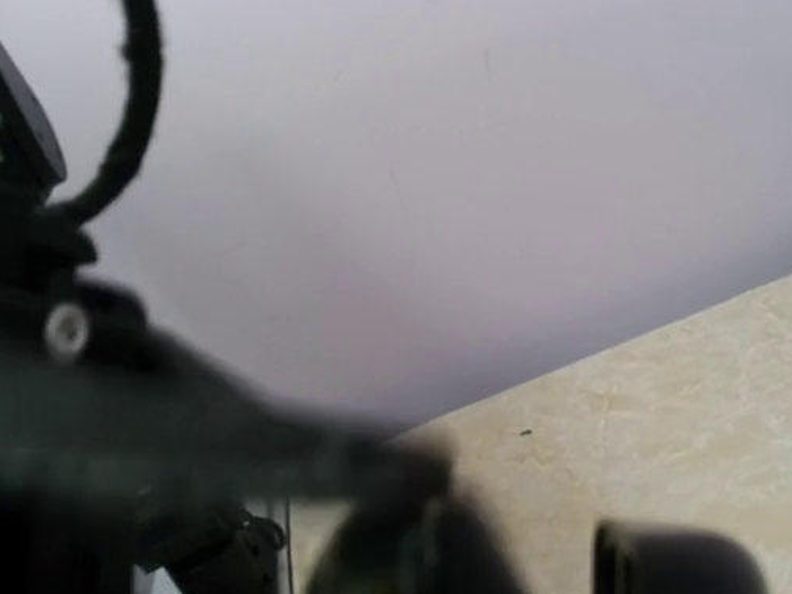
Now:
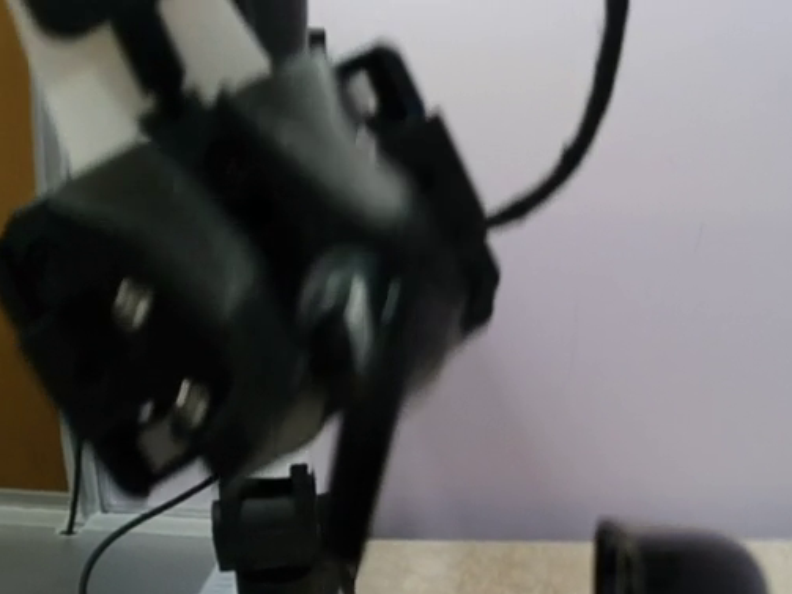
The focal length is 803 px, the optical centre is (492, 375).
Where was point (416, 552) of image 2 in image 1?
hidden
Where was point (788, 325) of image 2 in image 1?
[607, 112]
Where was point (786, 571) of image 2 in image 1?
[693, 348]
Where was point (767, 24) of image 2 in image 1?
out of view
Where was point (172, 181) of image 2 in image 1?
moved
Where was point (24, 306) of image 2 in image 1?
moved
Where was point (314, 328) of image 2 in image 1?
moved
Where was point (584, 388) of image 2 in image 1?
[433, 250]
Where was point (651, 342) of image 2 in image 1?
[479, 181]
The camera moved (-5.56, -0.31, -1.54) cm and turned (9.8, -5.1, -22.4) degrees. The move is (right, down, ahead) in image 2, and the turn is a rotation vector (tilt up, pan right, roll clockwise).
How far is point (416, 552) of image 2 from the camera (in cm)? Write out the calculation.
In image 1: hidden, so can't triangulate
Depth by eye ≈ 75.6 cm
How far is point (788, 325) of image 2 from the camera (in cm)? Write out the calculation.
In image 1: (607, 112)
Lens distortion: too large to triangulate
Depth by eye ≈ 77.9 cm
